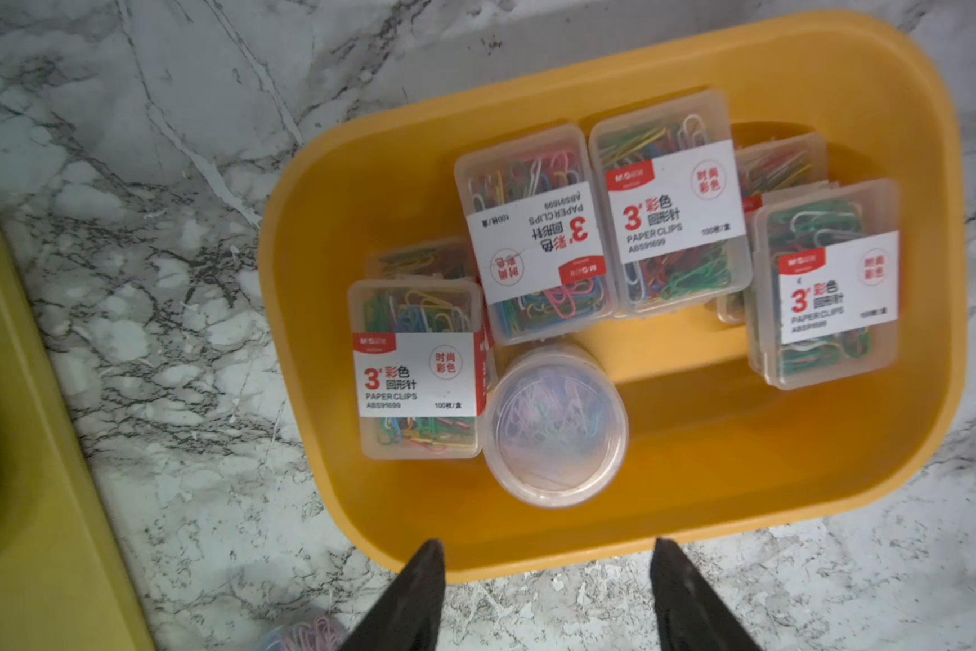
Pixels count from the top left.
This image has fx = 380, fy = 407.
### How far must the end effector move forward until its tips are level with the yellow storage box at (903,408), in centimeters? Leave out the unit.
5.7

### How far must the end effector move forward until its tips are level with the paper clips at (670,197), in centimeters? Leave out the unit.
8.0

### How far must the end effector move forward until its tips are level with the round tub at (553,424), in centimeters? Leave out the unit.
5.7

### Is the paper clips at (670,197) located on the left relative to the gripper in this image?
no

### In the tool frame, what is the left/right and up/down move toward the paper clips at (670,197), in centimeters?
right by 4.6 and up by 7.1

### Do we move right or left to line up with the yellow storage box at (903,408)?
right

